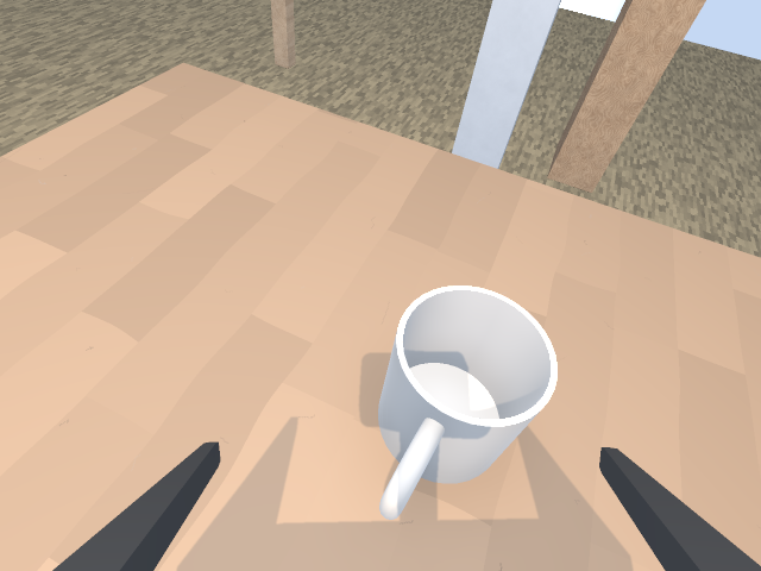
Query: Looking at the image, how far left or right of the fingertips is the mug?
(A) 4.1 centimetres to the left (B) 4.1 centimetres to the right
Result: B
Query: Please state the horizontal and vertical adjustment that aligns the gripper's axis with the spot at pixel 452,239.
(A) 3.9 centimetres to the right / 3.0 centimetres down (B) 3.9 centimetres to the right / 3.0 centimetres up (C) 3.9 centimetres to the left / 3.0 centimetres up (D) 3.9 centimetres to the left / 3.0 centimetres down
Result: B
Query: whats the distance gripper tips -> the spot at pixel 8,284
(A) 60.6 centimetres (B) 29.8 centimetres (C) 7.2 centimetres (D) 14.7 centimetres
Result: B
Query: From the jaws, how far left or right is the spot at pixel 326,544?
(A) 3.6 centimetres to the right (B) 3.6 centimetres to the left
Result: B
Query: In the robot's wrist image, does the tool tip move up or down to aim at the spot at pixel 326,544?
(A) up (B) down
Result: B
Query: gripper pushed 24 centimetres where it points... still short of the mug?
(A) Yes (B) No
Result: B
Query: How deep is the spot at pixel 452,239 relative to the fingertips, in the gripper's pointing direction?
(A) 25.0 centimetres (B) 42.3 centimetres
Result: A
